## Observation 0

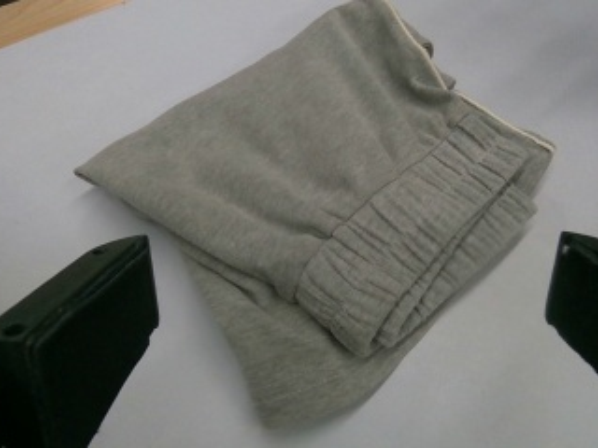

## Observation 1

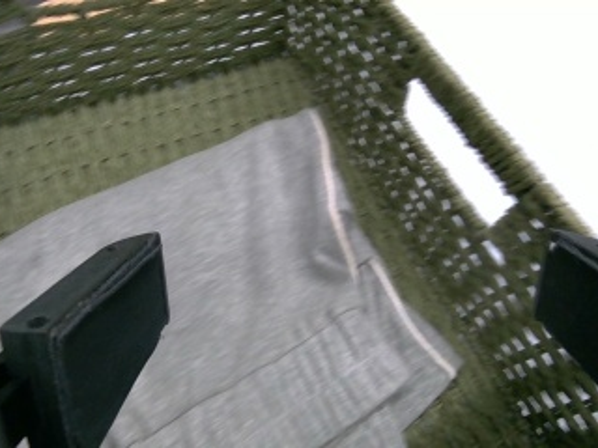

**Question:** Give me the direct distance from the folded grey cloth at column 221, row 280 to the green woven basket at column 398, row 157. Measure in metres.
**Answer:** about 0.122 metres

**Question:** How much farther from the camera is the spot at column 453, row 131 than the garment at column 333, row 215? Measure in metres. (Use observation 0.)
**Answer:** about 0.035 metres

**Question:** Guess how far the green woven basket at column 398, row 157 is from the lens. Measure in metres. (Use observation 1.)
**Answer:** about 0.232 metres

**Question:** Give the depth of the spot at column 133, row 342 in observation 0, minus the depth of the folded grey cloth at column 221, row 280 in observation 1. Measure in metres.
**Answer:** -0.146 metres

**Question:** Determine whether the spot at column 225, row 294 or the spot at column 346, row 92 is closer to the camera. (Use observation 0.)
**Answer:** the spot at column 225, row 294

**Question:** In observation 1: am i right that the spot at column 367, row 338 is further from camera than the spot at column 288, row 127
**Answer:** no

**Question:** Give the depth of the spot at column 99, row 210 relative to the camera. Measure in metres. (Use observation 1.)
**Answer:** about 0.246 metres

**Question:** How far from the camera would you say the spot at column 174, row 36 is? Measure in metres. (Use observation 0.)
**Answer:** about 0.323 metres

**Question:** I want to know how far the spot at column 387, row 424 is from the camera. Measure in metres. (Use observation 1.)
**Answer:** about 0.199 metres

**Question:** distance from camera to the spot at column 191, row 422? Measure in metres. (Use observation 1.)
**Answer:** about 0.192 metres

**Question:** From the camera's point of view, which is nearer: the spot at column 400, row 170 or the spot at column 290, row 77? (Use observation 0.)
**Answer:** the spot at column 400, row 170

